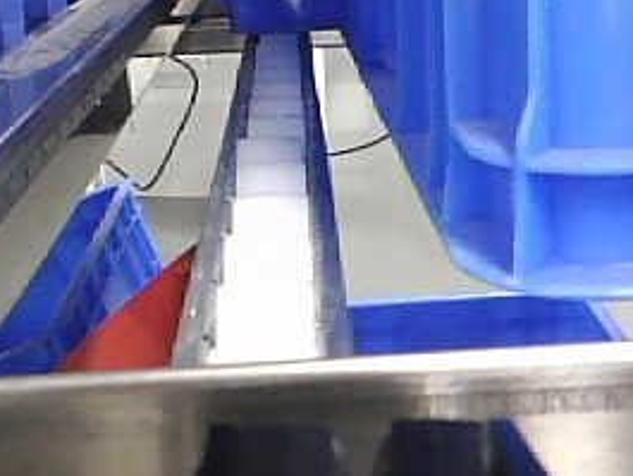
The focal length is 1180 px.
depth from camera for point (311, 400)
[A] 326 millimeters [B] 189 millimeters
[B] 189 millimeters
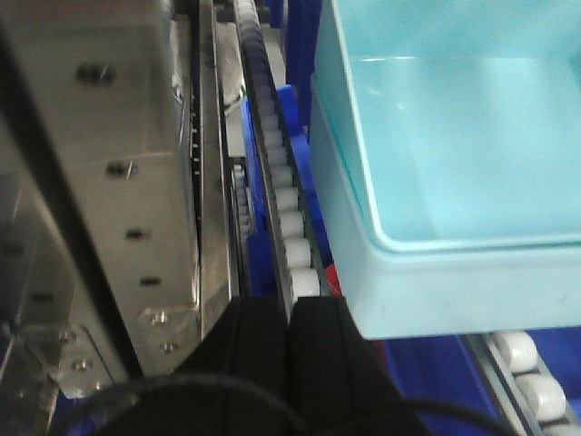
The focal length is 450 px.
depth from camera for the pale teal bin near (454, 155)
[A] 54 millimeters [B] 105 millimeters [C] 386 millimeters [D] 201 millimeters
[C] 386 millimeters
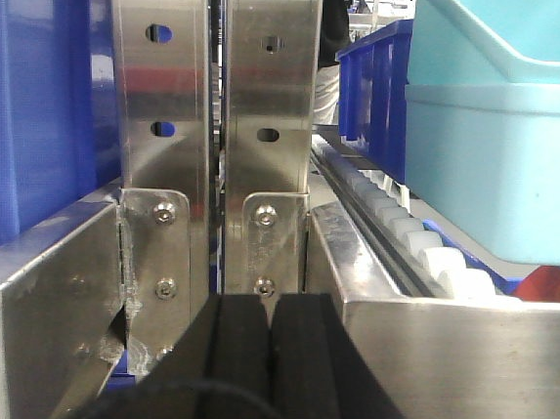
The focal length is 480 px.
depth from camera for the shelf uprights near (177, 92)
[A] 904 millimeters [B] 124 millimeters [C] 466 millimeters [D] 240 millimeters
[D] 240 millimeters
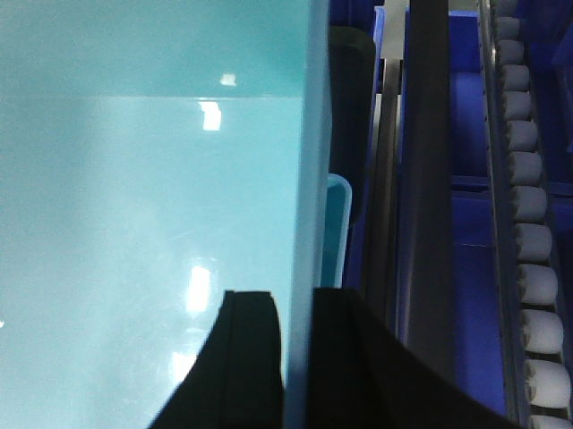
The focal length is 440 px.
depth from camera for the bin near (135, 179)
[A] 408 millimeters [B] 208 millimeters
[B] 208 millimeters
